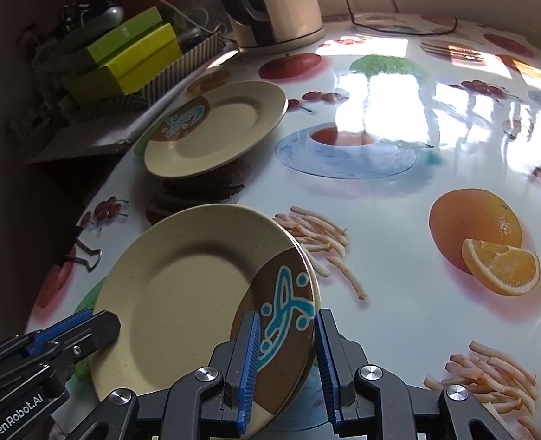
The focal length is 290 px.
### So how far away from us is the spot at pixel column 379, row 309 in this picture in inches? Just the number.
5.2

### Tell me the distance between the camera and the spot at pixel column 154, row 308. Measure in inches. Just the number.
6.2

### distance from camera to the spot at pixel column 424, row 264 in inches? Just the number.
5.4

### How far does the spot at pixel column 209, row 246 lie from the point of view of this shot in inches? Just the number.
6.6

